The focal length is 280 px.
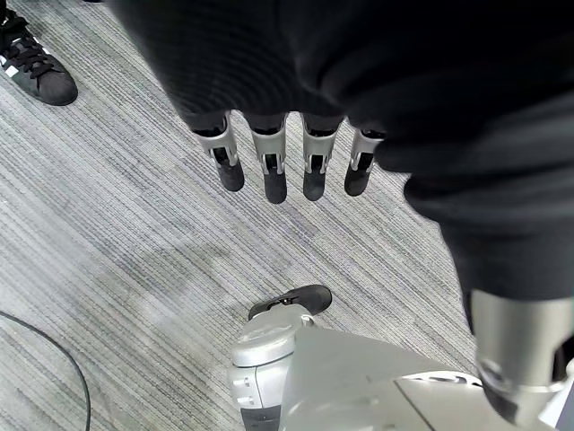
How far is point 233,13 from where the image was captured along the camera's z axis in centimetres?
5.7

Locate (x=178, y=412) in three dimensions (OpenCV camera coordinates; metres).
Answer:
(-0.206, 0.323, 0.503)

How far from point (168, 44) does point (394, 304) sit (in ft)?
2.017

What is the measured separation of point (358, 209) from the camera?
0.620 m

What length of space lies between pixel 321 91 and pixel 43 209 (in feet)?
2.127

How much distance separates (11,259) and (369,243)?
26.69 inches

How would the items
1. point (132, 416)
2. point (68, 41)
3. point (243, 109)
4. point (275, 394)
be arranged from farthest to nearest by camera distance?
point (68, 41) → point (132, 416) → point (275, 394) → point (243, 109)

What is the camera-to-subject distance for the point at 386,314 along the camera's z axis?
0.588m

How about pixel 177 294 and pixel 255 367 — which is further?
pixel 177 294

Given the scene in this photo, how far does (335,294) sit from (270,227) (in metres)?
0.193

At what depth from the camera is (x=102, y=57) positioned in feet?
1.874

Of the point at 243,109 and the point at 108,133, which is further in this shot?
the point at 108,133

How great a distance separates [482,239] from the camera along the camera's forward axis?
0.061 m

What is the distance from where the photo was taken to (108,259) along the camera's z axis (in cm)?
52.4

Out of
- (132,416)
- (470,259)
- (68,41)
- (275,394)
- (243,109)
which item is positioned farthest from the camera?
(68,41)

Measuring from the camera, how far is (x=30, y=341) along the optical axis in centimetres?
48.5

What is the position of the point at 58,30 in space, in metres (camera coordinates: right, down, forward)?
(-0.477, -0.410, 0.564)

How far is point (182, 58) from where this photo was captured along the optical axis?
7.0cm

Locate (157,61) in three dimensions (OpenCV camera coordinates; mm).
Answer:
(-35, -44, 73)

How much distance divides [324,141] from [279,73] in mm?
74

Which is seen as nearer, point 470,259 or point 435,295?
point 470,259

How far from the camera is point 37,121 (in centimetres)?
53.5
